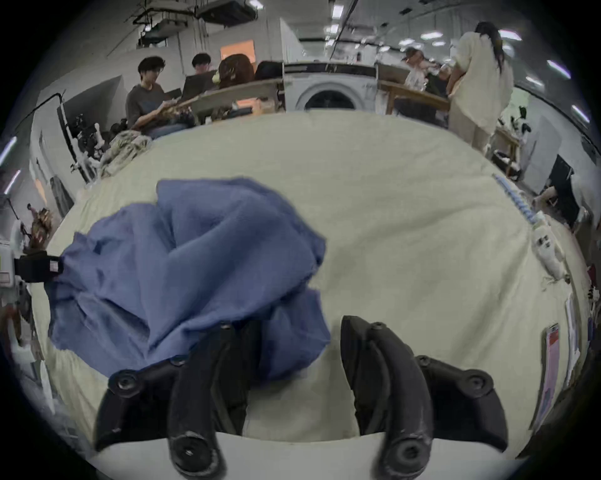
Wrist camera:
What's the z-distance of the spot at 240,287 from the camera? 10.6 cm.
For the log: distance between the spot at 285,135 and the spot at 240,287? 38.2 cm.
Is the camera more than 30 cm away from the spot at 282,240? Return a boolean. False
